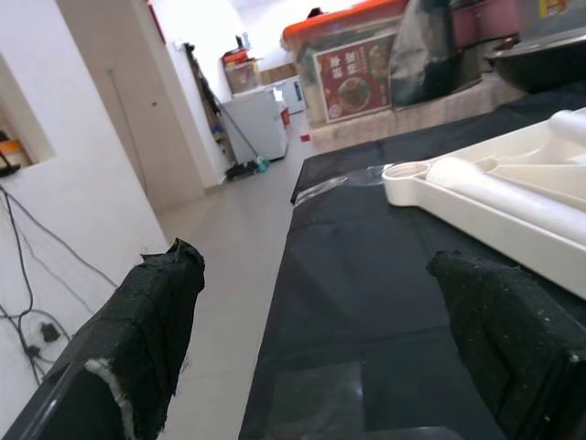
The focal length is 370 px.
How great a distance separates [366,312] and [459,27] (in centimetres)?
93.7

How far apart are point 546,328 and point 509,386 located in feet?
0.051

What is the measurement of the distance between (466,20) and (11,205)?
1342 millimetres

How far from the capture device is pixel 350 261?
1.099 feet

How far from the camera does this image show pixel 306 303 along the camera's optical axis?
0.950ft

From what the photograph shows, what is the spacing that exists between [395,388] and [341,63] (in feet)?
2.977

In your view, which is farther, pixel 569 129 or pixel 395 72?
pixel 395 72

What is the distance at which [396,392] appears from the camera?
0.197 m

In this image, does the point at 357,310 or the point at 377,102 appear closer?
the point at 357,310

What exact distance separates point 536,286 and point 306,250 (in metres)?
0.305

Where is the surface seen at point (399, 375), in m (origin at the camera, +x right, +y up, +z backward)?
(0.057, -0.086, -0.206)

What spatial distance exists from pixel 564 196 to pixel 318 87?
2.581ft

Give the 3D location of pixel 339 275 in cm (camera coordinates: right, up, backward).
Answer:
(3.7, -4.7, -31.9)

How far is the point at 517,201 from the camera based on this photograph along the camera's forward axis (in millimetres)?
272

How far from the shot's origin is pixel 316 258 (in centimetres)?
35.4

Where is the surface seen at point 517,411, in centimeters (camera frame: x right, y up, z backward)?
(4.1, -3.6, -6.9)

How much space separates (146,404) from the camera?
6.9 cm

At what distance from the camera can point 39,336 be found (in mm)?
1083

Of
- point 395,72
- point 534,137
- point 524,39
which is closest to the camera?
point 534,137

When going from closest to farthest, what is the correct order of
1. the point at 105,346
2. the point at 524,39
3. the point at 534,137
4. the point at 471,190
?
1. the point at 105,346
2. the point at 471,190
3. the point at 534,137
4. the point at 524,39

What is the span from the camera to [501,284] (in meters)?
0.075

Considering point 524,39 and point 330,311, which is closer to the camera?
point 330,311

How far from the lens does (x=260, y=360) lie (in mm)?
248
